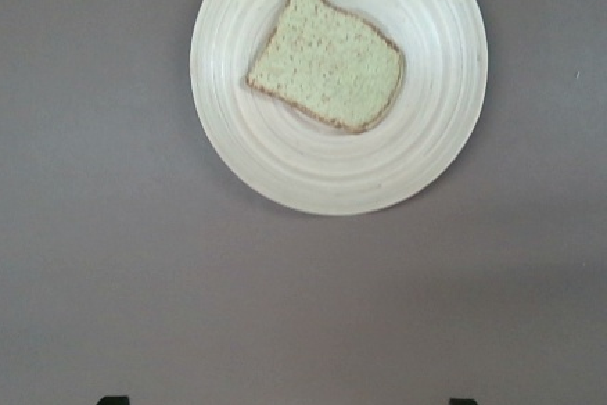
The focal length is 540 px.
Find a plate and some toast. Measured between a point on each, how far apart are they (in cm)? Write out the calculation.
Plate: pixel (430, 125), depth: about 56.9 cm
Toast: pixel (326, 58), depth: about 55.7 cm
Gap across the image: about 12.9 cm
Depth gap = 56.9 - 55.7 = 1.2 cm
Distance = sqrt(gap across the image^2 + depth gap^2) = sqrt(12.9^2 + 1.2^2) = 13.0 cm
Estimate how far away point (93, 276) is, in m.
0.618
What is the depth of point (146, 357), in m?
0.627
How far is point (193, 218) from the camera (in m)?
0.607
